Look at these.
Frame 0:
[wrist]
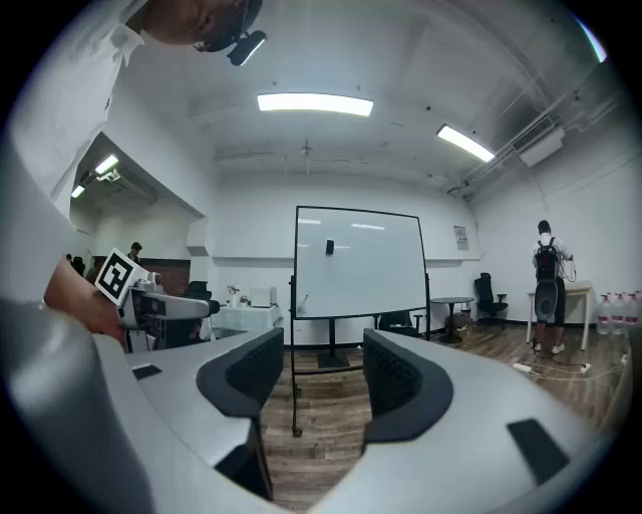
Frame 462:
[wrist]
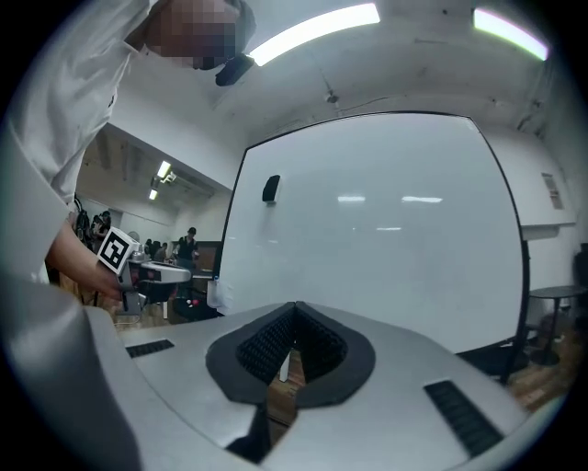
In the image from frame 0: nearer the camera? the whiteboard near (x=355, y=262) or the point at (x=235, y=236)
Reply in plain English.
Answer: The whiteboard near (x=355, y=262) is closer to the camera.
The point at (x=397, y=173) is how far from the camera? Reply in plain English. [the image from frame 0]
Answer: It's about 267 cm away.
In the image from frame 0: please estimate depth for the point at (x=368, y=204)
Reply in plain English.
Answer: 269 cm, roughly.
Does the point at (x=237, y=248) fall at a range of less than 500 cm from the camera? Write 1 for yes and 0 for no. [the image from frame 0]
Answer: 1
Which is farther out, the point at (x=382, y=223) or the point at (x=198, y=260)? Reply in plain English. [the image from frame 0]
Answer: It would be the point at (x=198, y=260).
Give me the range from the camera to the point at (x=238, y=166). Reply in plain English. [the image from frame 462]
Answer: The camera is 219 cm from the point at (x=238, y=166).
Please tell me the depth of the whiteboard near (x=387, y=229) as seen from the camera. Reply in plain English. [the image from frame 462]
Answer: I'd say 30 cm.
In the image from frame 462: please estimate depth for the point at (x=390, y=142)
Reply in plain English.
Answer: The depth is 33 cm.
